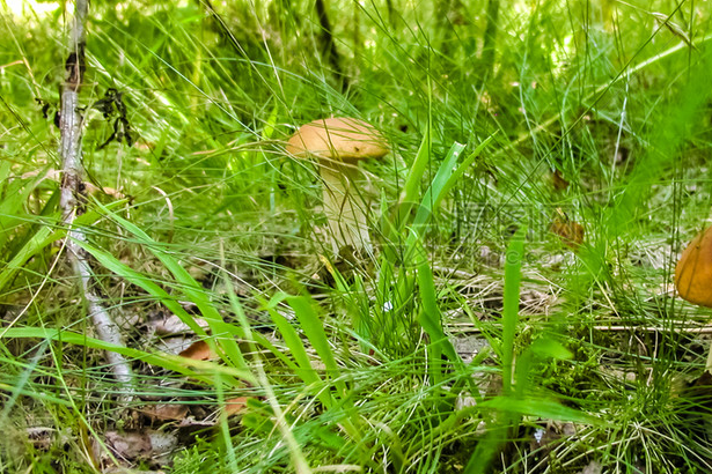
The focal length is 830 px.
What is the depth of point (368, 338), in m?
0.517
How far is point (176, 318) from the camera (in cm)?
63.8
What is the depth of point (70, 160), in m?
0.569
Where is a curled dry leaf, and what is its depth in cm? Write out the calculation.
Position in the image: (136, 447)
Endpoints: (93, 450), (177, 445)
Size in the image = sqrt((177 - 93)**2 + (450 - 445)**2) = 84 px
True size ~ 5.0 cm
Depth = focal length * true size / size in the image = 830 * 5.0 / 84 = 49.4 cm
